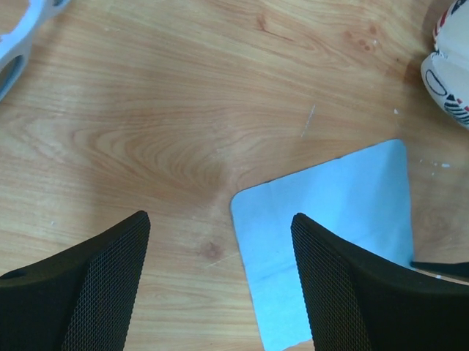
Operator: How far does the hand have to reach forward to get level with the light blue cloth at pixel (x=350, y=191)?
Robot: 5.8 cm.
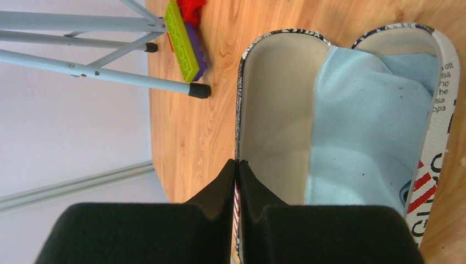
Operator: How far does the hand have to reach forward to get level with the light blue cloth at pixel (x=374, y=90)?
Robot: 1.4 cm.
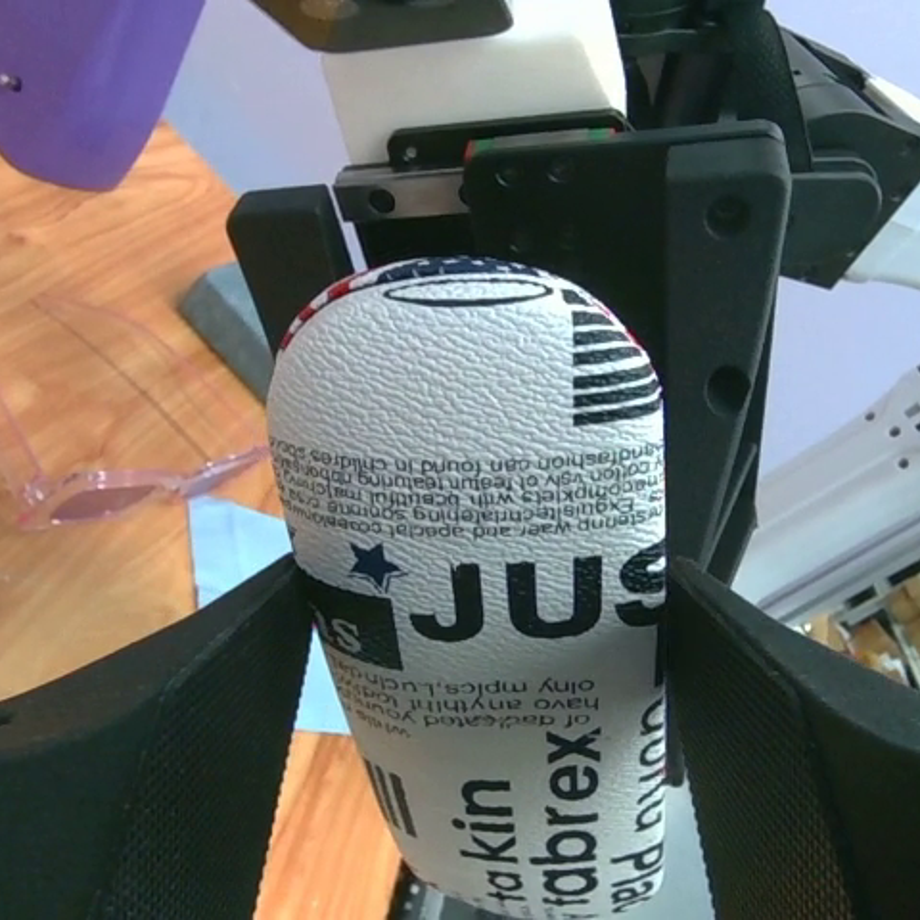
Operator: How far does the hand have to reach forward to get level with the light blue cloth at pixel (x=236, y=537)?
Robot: 18.5 cm.
